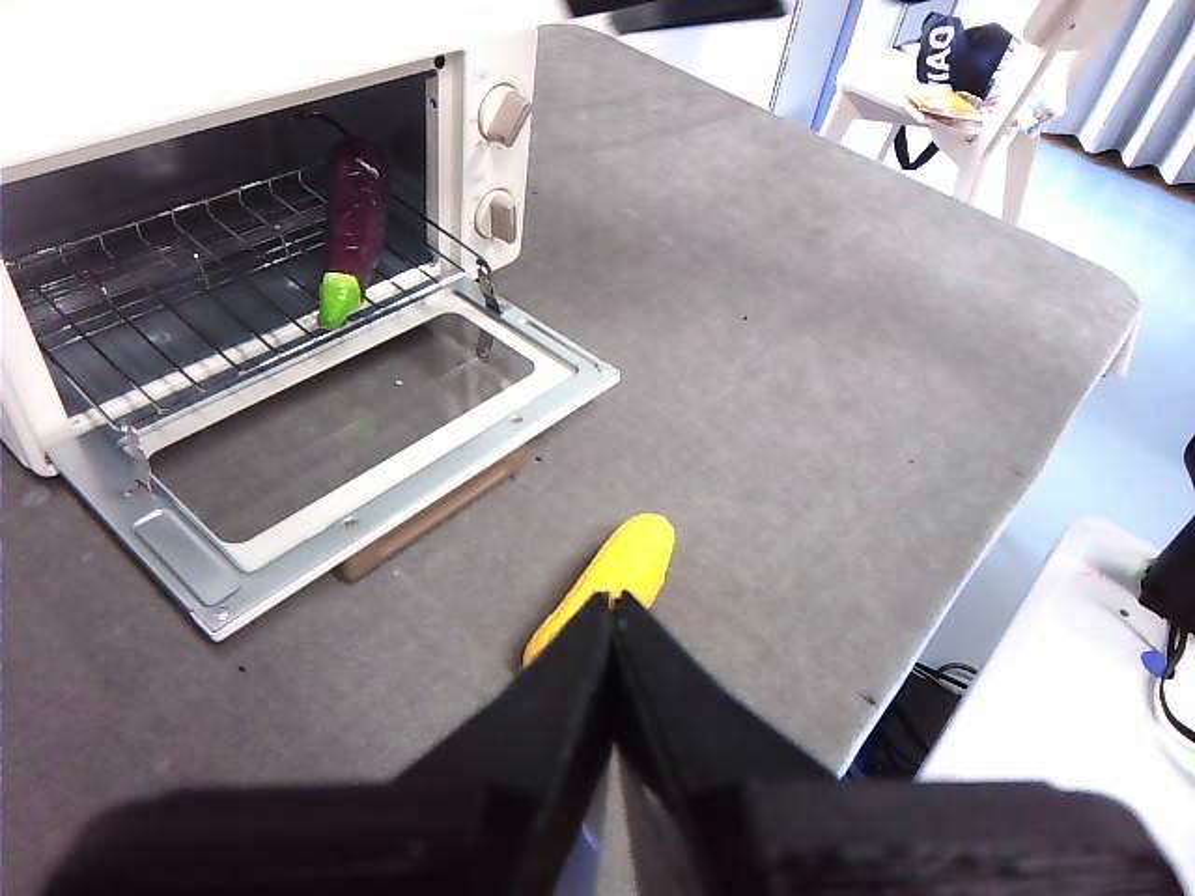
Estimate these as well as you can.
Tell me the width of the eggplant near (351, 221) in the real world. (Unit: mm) About 36 mm, judging by the image.
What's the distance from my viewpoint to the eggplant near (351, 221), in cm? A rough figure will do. It's 54 cm away.
